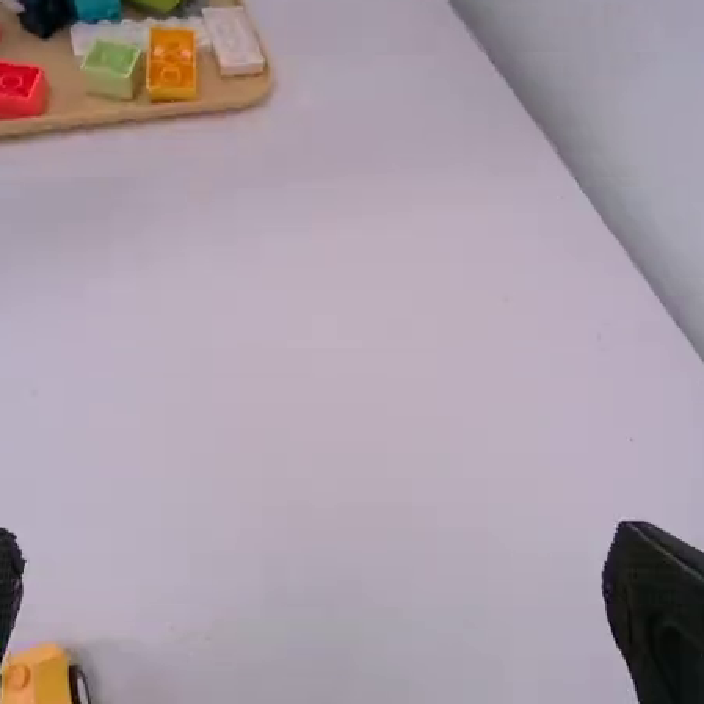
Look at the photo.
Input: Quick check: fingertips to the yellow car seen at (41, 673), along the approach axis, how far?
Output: 3.2 inches.
